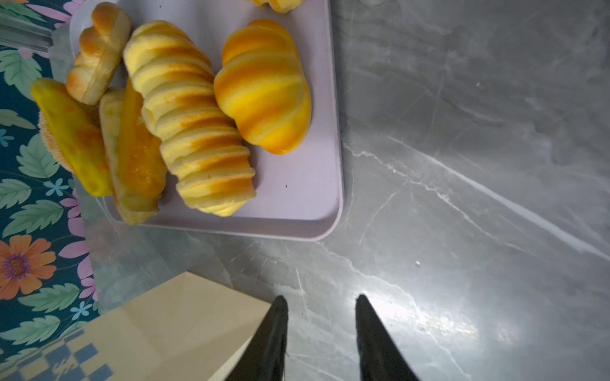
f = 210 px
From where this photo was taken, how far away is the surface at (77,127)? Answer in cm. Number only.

23.2

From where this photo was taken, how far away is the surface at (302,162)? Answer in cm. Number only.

18.6

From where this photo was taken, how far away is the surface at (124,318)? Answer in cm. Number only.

20.5

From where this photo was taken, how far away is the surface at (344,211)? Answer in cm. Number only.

17.6

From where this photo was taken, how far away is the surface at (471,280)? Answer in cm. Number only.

14.4

